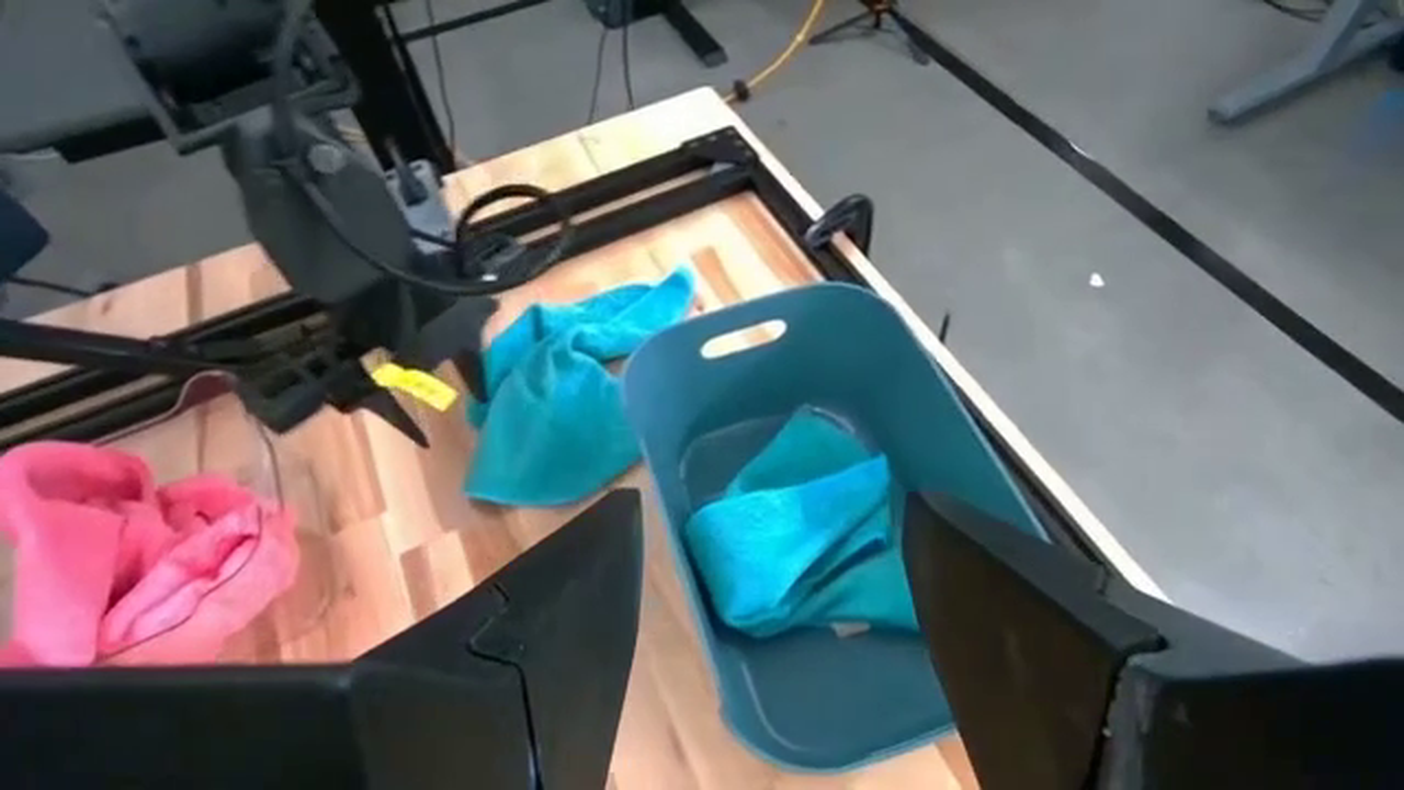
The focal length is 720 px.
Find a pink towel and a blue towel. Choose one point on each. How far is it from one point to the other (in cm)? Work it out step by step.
Pink towel: pixel (154, 567), depth ≈ 42.9 cm
Blue towel: pixel (793, 540), depth ≈ 41.9 cm
Gap across the image ≈ 38.7 cm
Depth gap = 42.9 - 41.9 = 1.0 cm
Total distance = √(gap across the image² + depth gap²) = √(38.7² + 1.0²) = 38.7 cm
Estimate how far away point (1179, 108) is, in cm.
211.4
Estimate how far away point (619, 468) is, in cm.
53.5
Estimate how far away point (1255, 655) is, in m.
0.06
